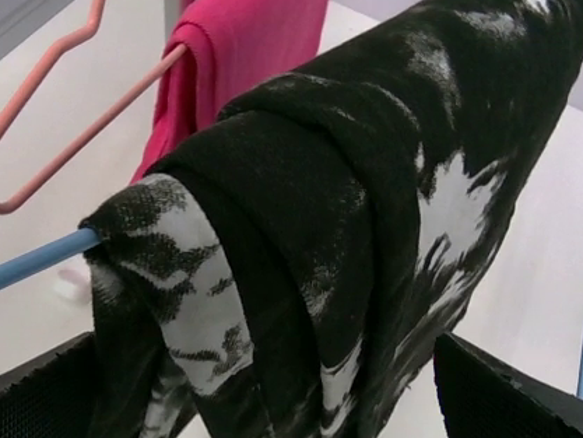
Prompt: Need depth of the black printed trousers near [390, 189] from the camera. Reply in plain English.
Response: The camera is separated from the black printed trousers near [390, 189] by 12.7 centimetres.

Prompt: Tell me how far it is between the black printed trousers near [390, 189] and the spot at [399, 301]. Reply in plain English.
Response: The estimated distance from the spot at [399, 301] to the black printed trousers near [390, 189] is 3.5 centimetres.

Prompt: How far apart, point to point, are the spot at [263, 125] and the spot at [59, 424]? Reply in plain English.
Response: Straight-line distance, the spot at [263, 125] to the spot at [59, 424]: 7.9 centimetres.

Prompt: Along the viewing direction, how far away is the spot at [263, 125]? Reply in plain English.
Response: From the lens, the spot at [263, 125] is about 12.3 centimetres away.

Prompt: depth of the spot at [202, 147]
Reply in plain English.
Response: The camera's distance to the spot at [202, 147] comes out to 11.4 centimetres.

Prompt: Distance of the spot at [193, 267] from the lens? Reply in plain English.
Response: The camera's distance to the spot at [193, 267] comes out to 10.6 centimetres.

Prompt: How far is the spot at [399, 301] from where the picture was taken? Reply in plain English.
Response: Seen from the camera, the spot at [399, 301] lies at a depth of 14.6 centimetres.

Prompt: Taking 8 centimetres as the threshold, is the spot at [59, 424] beyond it from the camera?
Response: yes

